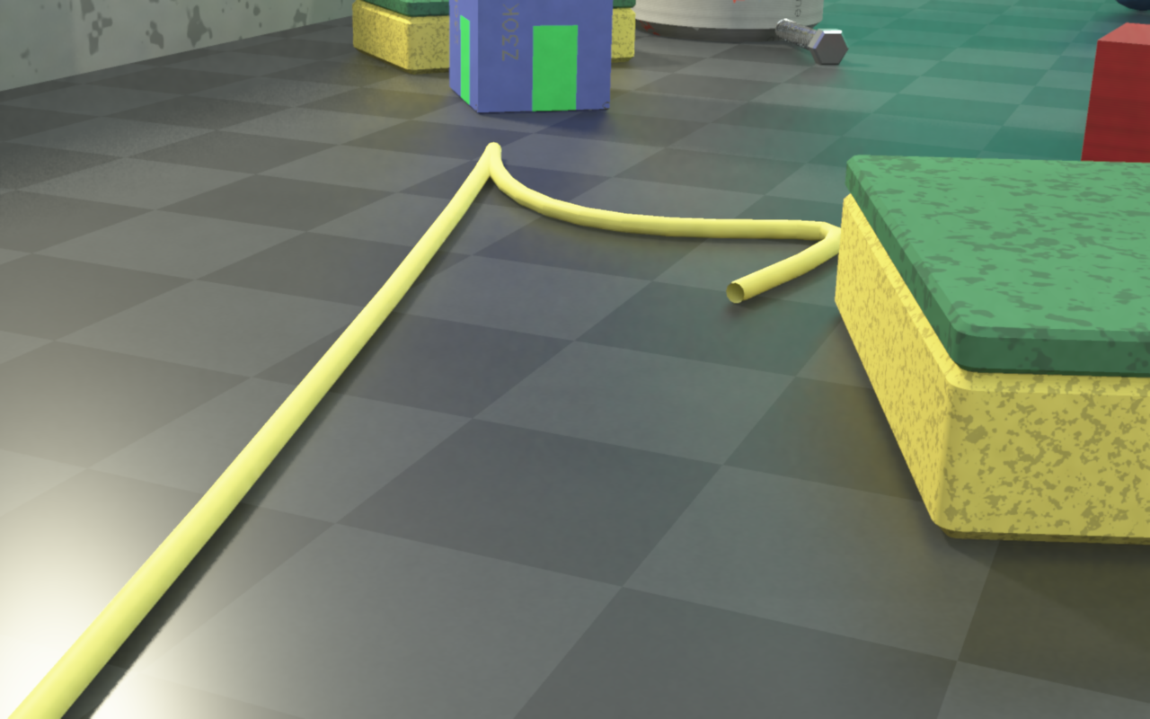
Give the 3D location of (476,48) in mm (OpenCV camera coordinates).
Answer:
(-29, -92, 449)

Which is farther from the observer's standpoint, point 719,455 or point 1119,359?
point 719,455

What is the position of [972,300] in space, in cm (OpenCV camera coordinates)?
(5.1, -0.8, 19.5)

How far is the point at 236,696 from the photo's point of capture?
0.158 meters

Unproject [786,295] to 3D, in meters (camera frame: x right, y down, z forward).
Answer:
(0.041, -0.012, 0.293)

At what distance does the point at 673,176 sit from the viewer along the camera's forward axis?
0.385 metres

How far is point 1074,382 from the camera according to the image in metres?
0.187

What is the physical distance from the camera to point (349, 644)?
0.168 metres

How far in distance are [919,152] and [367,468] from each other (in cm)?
25.2

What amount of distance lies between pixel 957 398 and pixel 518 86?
0.287 metres

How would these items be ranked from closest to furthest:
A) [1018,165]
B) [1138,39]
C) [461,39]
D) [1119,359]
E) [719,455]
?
[1119,359] → [719,455] → [1018,165] → [1138,39] → [461,39]

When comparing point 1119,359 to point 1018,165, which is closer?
point 1119,359

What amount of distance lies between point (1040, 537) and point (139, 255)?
191 millimetres

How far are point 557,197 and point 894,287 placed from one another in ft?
0.482

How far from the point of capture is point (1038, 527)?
0.633 feet

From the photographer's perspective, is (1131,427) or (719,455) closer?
(1131,427)

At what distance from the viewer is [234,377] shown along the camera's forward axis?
0.803 feet

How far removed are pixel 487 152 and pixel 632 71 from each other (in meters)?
0.162

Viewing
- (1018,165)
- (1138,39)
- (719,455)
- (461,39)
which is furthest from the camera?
(461,39)

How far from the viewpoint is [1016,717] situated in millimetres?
157

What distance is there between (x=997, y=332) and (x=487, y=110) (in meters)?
0.289

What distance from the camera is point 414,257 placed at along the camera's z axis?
297mm

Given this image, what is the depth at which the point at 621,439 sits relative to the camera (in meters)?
0.224
